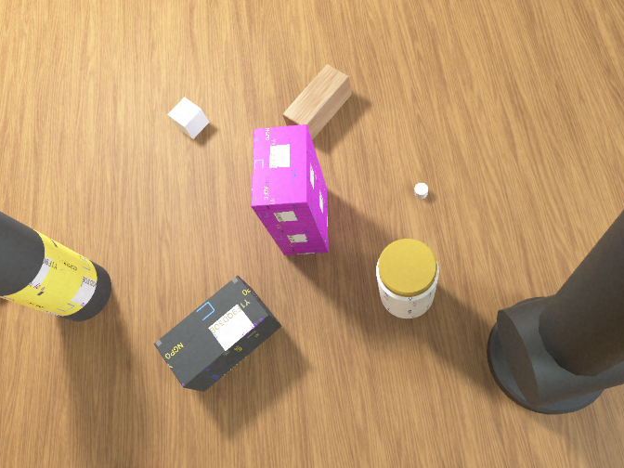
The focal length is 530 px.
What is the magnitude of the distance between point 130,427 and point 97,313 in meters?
0.169

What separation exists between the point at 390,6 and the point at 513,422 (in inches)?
25.96

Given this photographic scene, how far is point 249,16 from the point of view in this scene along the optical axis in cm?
91.6

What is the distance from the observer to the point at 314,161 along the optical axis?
659mm

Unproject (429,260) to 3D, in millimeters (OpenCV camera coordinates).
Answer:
(131, 29, 586)

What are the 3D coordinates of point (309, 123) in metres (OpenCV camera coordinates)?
(-0.003, -0.160, 0.771)

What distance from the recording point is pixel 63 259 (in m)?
0.672

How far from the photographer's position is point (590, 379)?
50.5cm

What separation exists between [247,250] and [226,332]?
0.496ft

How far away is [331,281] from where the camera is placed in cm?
72.7

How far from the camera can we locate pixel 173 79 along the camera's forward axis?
894mm

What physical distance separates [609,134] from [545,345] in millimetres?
395

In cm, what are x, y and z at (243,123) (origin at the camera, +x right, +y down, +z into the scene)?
(-10.8, -17.4, 84.0)

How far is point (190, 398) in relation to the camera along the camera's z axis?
70.3 cm

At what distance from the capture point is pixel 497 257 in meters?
0.702

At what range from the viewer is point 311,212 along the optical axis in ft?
1.993

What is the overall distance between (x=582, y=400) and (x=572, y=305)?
0.254 meters
